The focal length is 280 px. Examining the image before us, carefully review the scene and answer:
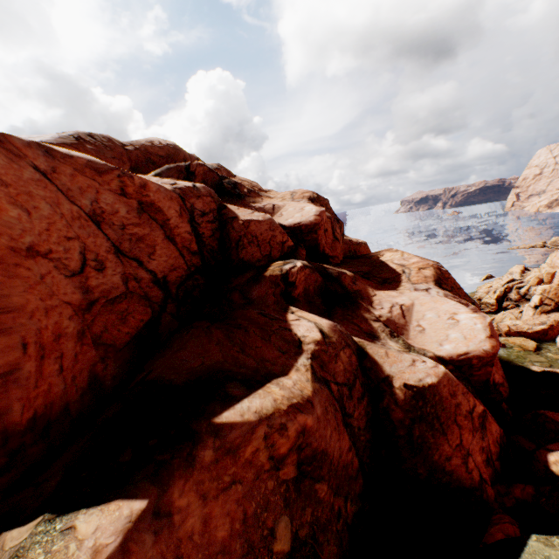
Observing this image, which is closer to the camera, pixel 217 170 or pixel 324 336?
pixel 324 336

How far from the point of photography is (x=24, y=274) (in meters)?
9.83

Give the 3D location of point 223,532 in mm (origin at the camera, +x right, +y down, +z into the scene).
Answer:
(-1304, 5852, 6469)

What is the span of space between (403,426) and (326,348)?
202 inches

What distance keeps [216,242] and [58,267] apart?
37.0ft

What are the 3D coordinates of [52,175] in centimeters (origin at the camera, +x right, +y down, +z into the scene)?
(-1045, -477, 1288)

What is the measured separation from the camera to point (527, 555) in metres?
10.5

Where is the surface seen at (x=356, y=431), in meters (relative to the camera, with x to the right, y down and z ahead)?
(3.46, 6.82, 12.50)

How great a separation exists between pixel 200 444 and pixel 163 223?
1420 centimetres

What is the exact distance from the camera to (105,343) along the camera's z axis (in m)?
11.9

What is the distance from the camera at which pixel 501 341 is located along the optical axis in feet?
111

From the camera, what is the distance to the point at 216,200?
23.0 m

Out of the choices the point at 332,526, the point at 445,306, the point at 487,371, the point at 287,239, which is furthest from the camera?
the point at 287,239

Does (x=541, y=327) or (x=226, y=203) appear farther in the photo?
(x=541, y=327)

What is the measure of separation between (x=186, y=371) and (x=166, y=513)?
5456mm

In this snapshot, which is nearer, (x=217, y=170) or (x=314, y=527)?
(x=314, y=527)

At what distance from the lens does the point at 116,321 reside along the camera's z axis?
41.8 feet

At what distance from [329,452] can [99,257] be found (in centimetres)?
1324

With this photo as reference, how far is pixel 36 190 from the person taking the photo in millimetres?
11578

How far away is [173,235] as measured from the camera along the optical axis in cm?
1833

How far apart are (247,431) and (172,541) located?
111 inches

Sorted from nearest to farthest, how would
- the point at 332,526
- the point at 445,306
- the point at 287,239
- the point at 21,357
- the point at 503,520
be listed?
the point at 21,357 < the point at 332,526 < the point at 503,520 < the point at 445,306 < the point at 287,239

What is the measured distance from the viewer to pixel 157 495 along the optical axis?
571 cm
